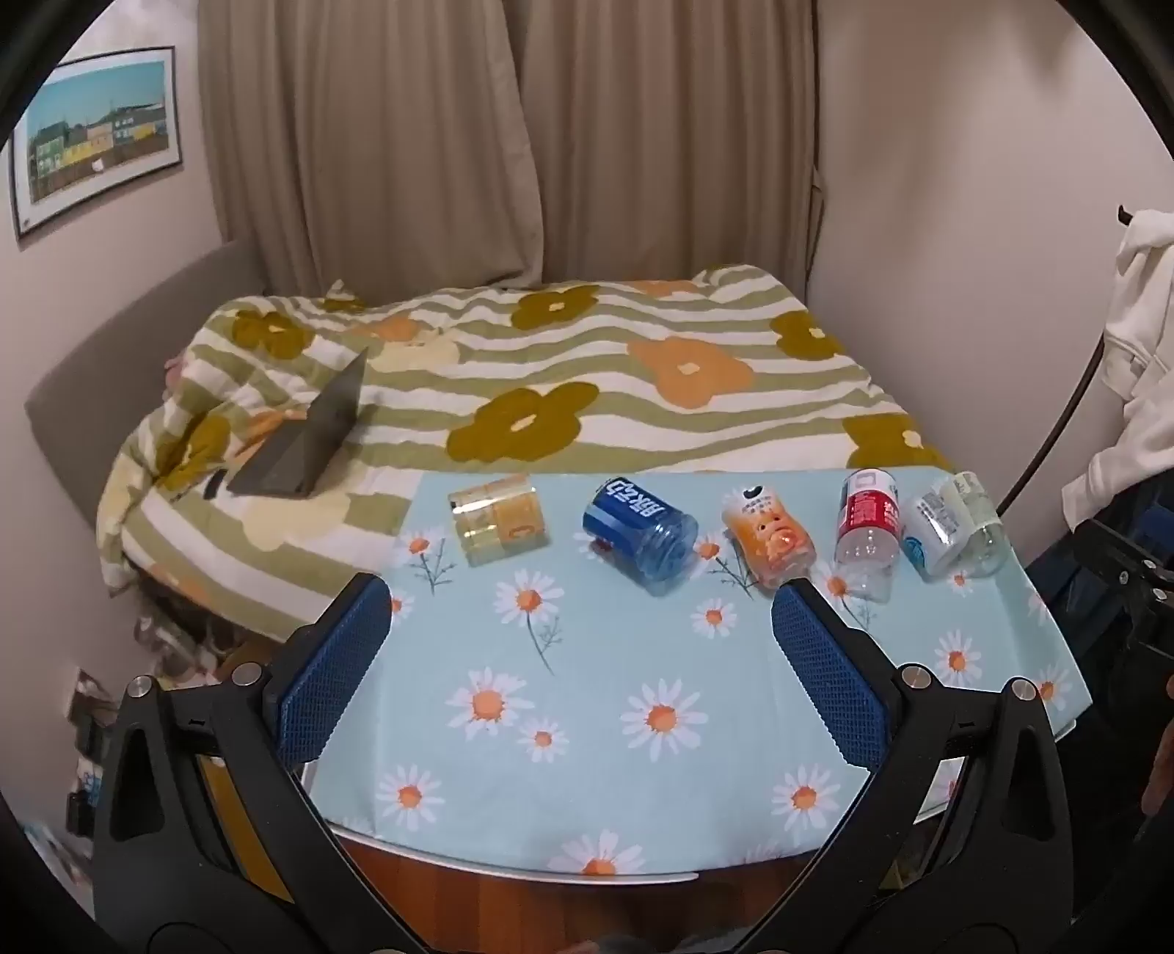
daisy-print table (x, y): column 587, row 734
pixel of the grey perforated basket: No grey perforated basket in view.
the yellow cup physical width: 8.0 centimetres.
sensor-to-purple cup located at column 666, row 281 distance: Not in view.
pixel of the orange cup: column 770, row 536
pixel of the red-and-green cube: No red-and-green cube in this image.
